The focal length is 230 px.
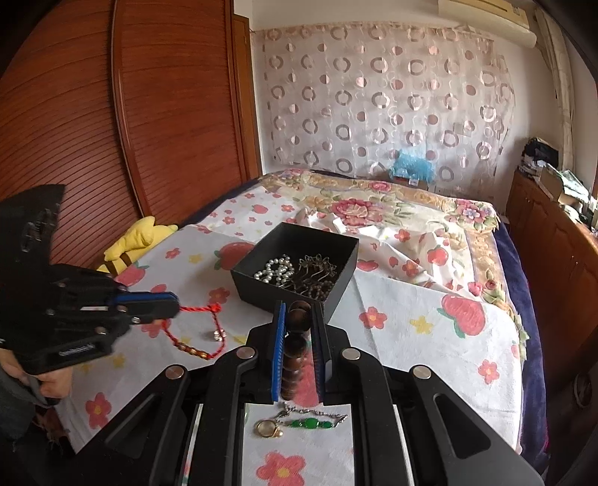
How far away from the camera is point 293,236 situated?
358mm

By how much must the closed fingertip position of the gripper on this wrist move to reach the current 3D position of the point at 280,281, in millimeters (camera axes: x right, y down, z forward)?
(-26, 4, 189)

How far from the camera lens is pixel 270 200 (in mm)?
1128

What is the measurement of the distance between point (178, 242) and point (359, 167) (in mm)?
1860

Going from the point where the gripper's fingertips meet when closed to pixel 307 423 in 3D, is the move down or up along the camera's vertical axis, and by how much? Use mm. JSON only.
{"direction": "down", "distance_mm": 126}

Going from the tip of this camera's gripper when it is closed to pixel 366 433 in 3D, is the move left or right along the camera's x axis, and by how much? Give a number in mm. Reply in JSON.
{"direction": "right", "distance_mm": 17}

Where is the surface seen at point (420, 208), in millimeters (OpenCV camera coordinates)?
(631, -221, 1050)

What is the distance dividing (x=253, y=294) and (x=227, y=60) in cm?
132.2

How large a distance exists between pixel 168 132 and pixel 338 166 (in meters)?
1.572

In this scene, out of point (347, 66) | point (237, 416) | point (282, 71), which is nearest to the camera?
point (237, 416)

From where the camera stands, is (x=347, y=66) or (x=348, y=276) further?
(x=347, y=66)

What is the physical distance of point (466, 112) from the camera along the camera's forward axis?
1.190 meters

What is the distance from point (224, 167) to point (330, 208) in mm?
643

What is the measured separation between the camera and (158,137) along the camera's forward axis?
760 mm

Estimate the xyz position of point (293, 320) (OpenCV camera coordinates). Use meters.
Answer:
(-0.002, 0.034, 0.110)

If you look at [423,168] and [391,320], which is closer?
[391,320]

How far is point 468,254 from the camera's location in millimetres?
751

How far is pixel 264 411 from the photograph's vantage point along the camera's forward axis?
0.186m

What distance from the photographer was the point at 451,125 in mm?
1338

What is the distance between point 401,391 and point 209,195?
1248mm

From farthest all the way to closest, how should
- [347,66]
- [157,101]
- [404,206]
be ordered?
[347,66] > [404,206] > [157,101]

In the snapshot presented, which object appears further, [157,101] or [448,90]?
[448,90]

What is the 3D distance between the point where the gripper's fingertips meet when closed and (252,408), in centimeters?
14.1

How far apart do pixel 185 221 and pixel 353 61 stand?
1.773m

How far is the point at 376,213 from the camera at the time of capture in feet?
3.441

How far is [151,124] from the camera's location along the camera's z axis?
706 millimetres

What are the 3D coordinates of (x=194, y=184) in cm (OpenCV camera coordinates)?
(-51.3, -33.7, 103.0)
